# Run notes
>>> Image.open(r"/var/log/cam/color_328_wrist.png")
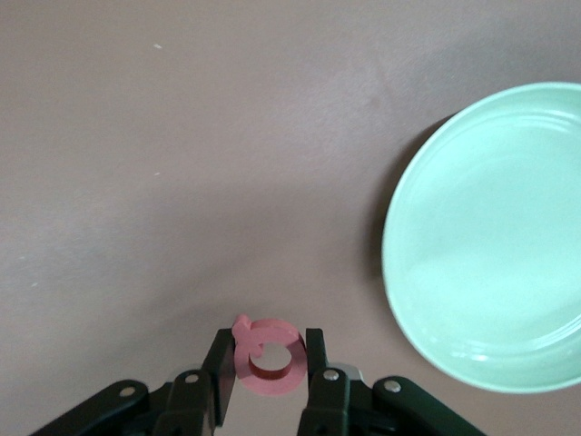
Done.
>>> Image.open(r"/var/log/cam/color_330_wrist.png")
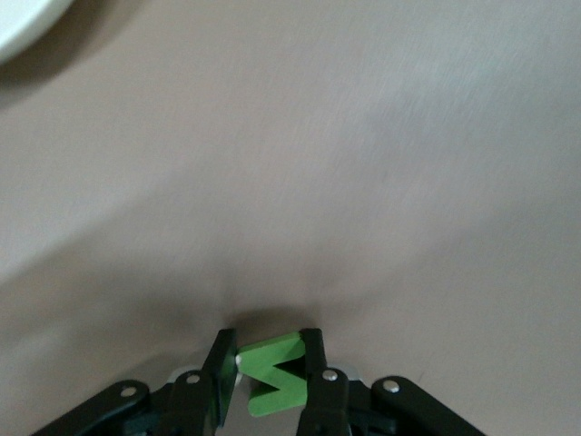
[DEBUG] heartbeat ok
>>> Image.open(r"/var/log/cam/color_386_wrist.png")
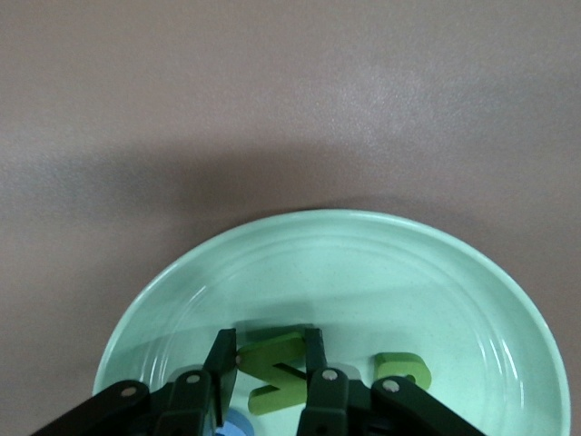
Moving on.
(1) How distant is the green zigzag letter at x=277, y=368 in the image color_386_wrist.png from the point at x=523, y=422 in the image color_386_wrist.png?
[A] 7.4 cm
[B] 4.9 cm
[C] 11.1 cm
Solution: C
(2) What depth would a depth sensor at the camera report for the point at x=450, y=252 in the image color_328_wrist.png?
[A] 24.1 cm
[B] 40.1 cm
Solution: A
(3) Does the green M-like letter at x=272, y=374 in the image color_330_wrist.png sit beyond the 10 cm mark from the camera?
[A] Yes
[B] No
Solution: A
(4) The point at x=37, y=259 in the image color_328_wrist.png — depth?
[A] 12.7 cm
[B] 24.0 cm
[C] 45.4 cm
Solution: B
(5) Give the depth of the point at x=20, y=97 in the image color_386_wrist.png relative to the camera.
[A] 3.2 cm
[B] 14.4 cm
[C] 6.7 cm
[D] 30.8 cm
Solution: B
